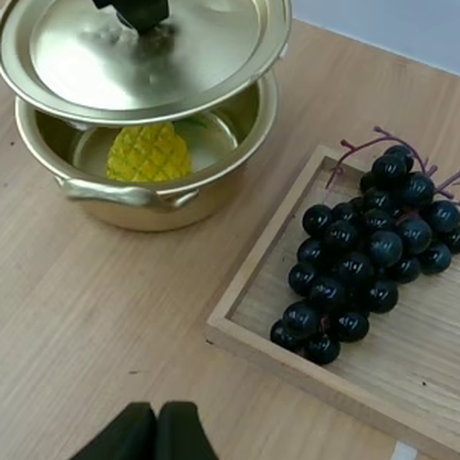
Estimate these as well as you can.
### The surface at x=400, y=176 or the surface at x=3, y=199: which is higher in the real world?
the surface at x=400, y=176

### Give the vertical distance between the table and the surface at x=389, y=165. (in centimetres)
5.8 cm

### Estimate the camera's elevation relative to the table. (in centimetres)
34.1 cm

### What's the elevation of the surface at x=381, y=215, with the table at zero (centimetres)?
5.3 cm

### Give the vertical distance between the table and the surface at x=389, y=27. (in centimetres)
2.0 cm

